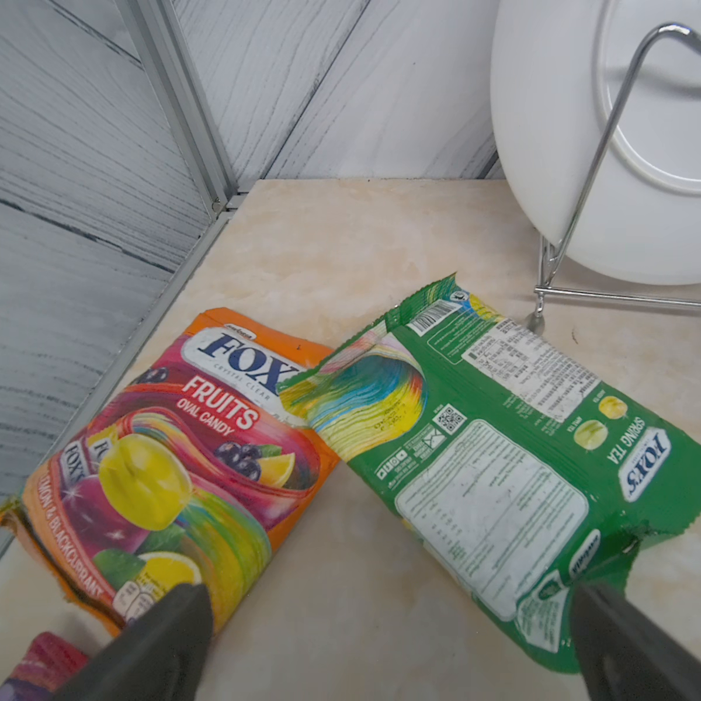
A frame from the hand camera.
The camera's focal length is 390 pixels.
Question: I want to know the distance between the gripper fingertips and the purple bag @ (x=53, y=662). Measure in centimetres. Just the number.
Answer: 14.7

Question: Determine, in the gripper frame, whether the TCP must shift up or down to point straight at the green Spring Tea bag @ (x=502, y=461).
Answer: down

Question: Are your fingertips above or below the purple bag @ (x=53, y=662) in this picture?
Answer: above

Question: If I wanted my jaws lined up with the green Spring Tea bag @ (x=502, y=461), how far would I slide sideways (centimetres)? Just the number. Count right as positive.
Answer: 5.5

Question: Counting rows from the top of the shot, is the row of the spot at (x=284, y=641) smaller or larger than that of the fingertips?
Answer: larger

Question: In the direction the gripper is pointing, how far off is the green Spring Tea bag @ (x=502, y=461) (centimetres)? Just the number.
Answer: 7.7

